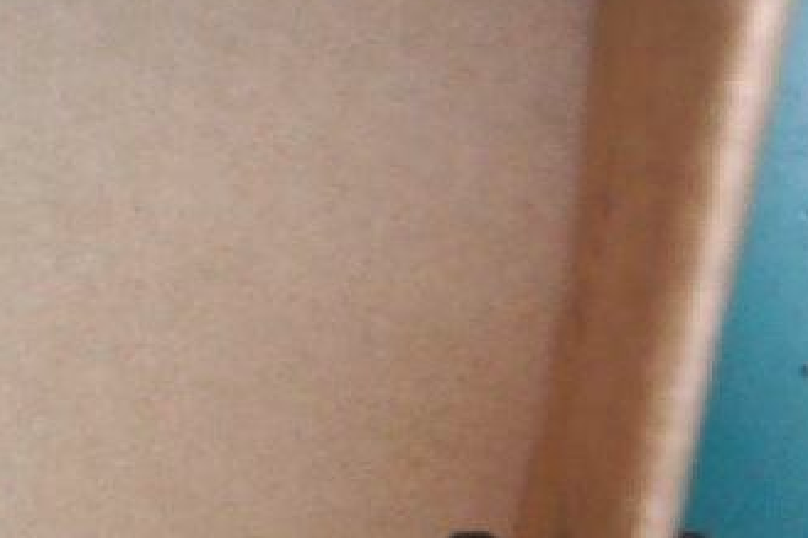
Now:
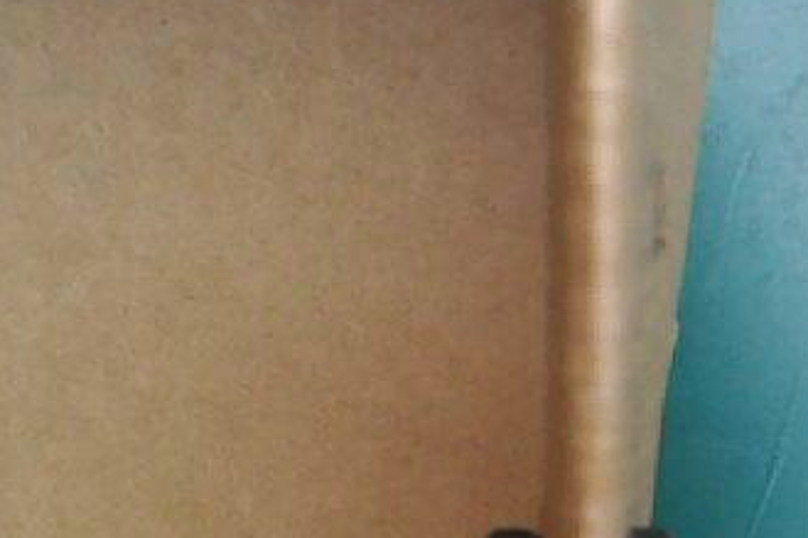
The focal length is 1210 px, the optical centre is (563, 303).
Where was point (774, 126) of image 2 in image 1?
out of view
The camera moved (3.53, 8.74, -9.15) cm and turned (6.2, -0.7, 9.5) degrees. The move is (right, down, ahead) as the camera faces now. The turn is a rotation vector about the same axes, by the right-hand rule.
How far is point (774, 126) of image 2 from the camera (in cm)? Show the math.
Match in image 1: out of view, so can't triangulate
Estimated depth ≈ 26.1 cm
